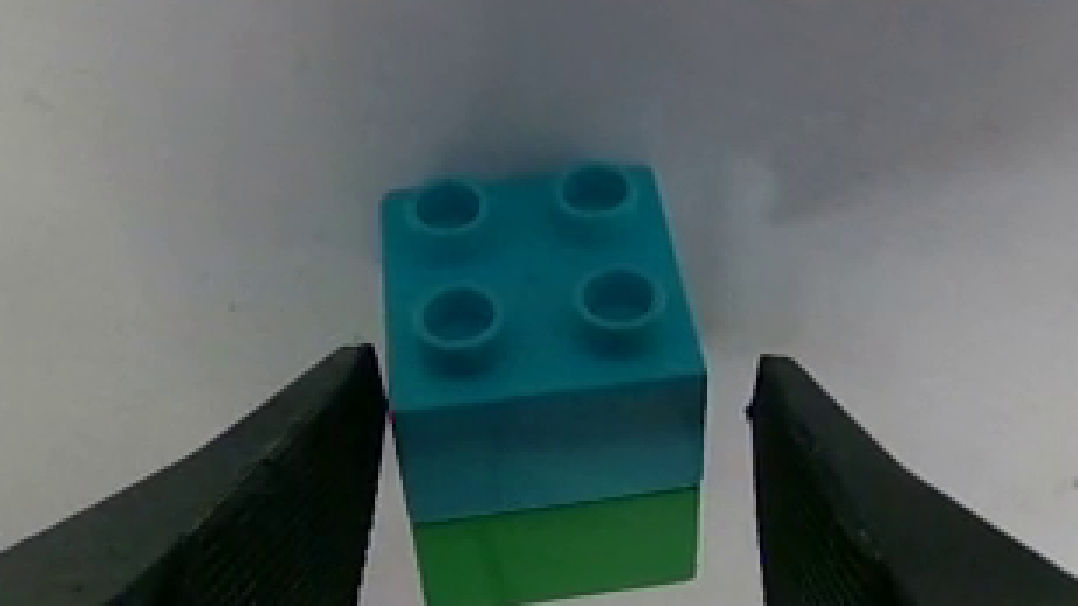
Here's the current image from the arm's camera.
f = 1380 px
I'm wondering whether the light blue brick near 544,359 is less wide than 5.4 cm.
yes
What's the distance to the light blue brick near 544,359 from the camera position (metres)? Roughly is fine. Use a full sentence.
From the lens, the light blue brick near 544,359 is about 0.14 m away.
